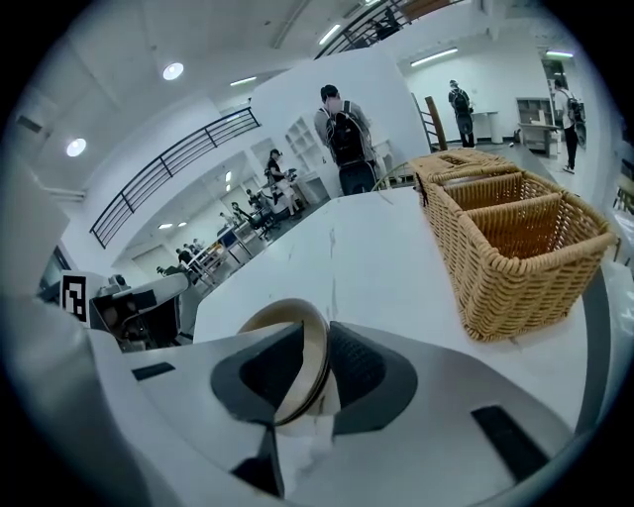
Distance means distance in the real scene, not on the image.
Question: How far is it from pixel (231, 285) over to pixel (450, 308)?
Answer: 51.4 centimetres

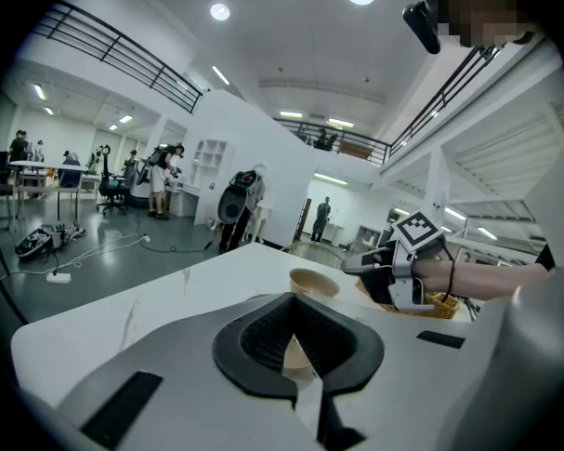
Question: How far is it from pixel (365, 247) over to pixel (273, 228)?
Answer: 380.0 centimetres

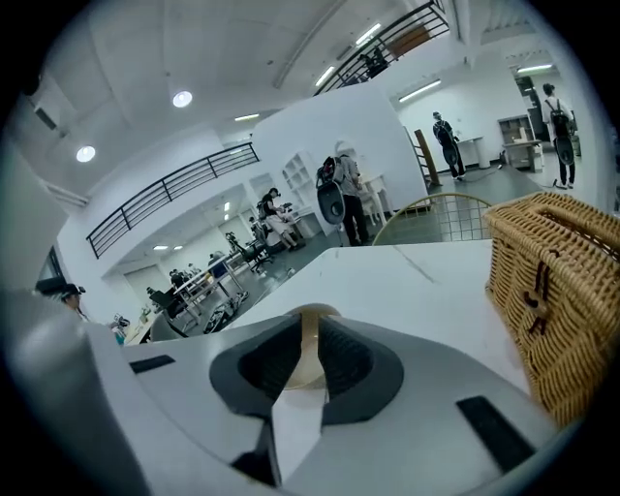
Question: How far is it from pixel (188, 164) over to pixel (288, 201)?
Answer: 331.7 centimetres

